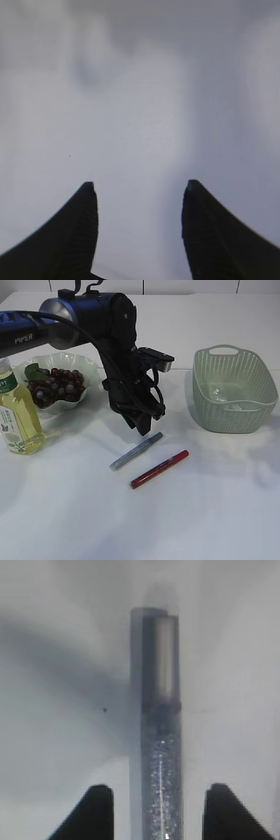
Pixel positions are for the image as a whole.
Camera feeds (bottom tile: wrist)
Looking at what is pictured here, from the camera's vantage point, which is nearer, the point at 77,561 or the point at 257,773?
the point at 77,561

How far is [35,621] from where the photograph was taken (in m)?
0.157

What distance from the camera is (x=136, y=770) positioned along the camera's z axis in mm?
170

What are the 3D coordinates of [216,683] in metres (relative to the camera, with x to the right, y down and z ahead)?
(0.028, -0.006, 0.168)

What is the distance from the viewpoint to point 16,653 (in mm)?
158

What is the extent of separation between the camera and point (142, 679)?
0.161 meters

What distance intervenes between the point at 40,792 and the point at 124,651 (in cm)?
5.8

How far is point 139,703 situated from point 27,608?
50 millimetres

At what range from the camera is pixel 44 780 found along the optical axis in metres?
0.167

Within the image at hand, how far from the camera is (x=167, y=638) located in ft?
0.530

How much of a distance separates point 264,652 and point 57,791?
0.293ft

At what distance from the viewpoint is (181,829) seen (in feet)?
0.568

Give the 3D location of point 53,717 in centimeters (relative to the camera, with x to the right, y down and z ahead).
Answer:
(-3.0, 0.6, 16.3)

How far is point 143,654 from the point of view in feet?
0.522

